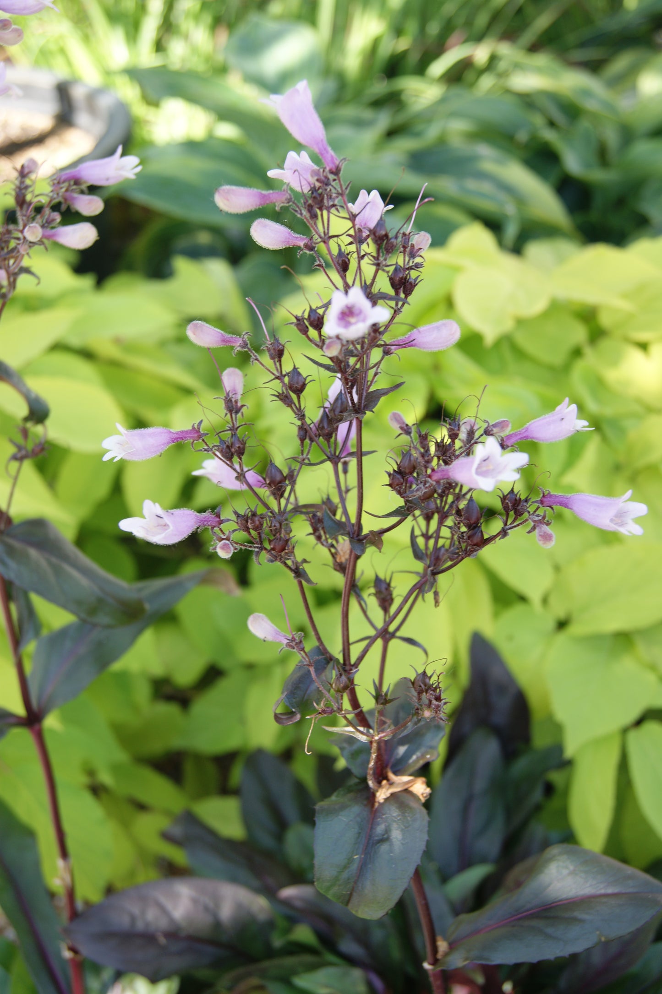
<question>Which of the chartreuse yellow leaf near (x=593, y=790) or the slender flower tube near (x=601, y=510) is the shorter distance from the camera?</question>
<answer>the slender flower tube</answer>
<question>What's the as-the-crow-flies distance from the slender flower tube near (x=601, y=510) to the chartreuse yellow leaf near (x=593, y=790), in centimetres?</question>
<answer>approx. 20.2 centimetres</answer>
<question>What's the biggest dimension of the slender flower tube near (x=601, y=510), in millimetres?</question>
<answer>approx. 26 millimetres</answer>
